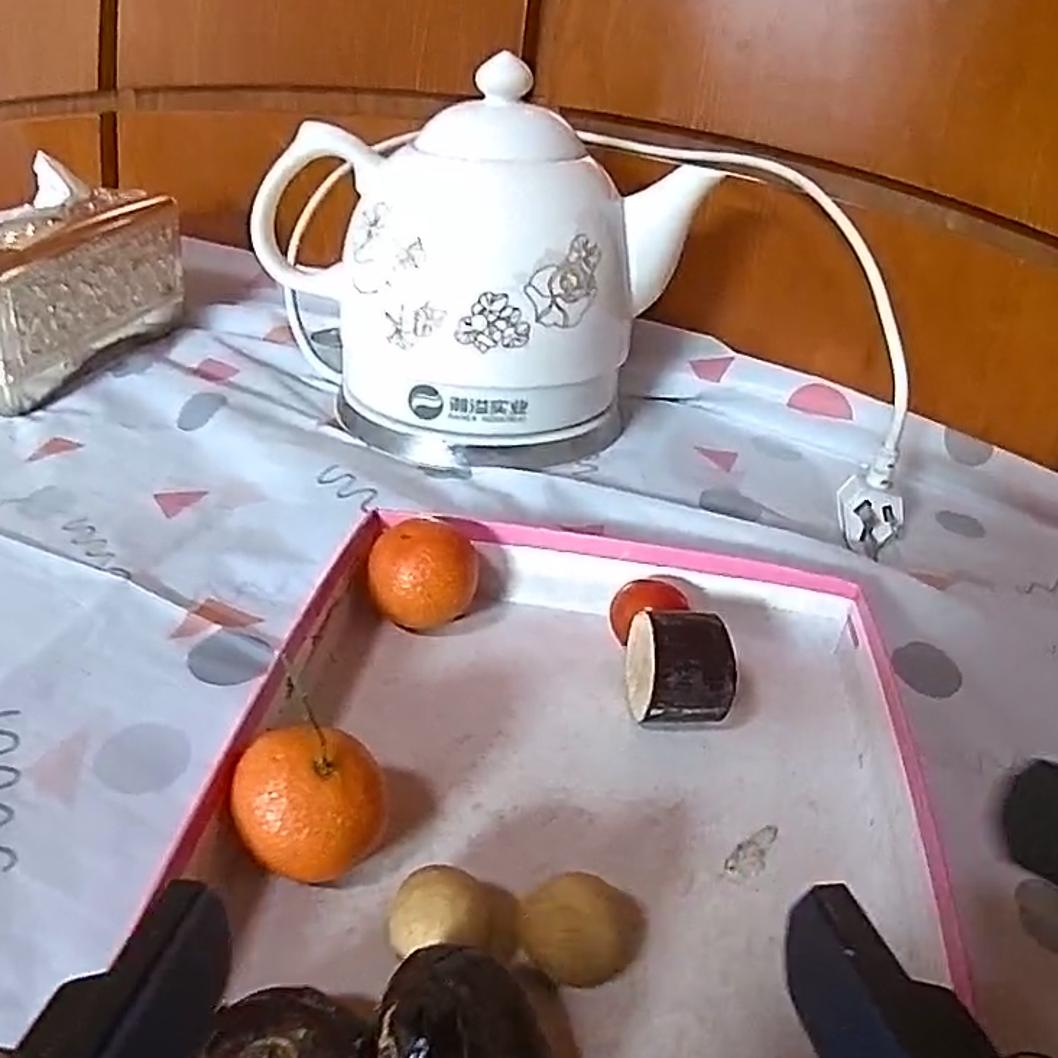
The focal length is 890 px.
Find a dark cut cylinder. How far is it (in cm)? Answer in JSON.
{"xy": [682, 667], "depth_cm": 26.3}
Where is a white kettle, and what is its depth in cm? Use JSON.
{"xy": [492, 276], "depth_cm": 36.5}
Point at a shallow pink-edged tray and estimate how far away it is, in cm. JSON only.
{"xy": [778, 775], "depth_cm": 26.9}
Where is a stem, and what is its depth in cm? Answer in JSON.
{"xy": [324, 756], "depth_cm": 21.1}
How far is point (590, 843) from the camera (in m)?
0.242
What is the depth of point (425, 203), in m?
0.361
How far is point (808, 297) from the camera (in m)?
0.473
